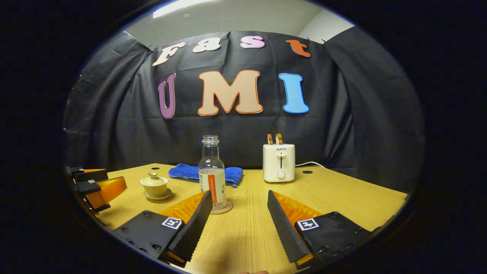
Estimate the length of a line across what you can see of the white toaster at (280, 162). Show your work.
Physical size ~ 13.3 cm
Edges: (262, 162), (295, 162)
Size in pixels = 295 - 262 = 33 px
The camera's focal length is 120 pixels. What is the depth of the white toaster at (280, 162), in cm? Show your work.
Distance = focal length * physical size / size in pixels = 120 * 13.3 / 33 = 48.4 cm
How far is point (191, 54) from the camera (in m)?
0.63
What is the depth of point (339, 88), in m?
0.59
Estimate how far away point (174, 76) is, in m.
0.59
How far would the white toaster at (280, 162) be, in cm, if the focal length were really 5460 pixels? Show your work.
Distance = focal length * physical size / size in pixels = 5460 * 13.3 / 33 = 2200.5 cm
